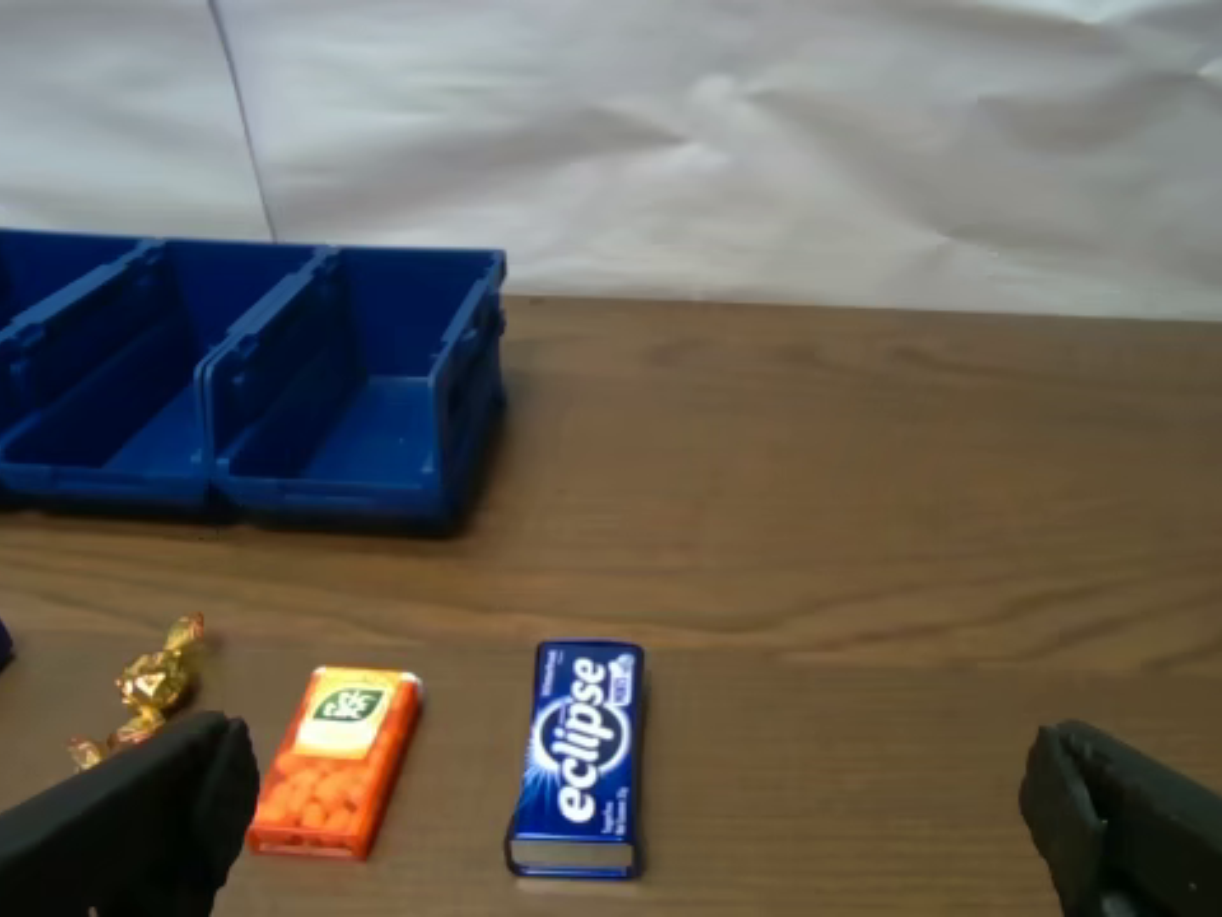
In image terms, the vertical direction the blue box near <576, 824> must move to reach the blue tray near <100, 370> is up.
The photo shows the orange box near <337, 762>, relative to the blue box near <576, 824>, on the left.
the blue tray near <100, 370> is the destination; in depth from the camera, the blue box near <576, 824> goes farther
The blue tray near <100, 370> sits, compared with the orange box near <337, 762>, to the left in the photo.
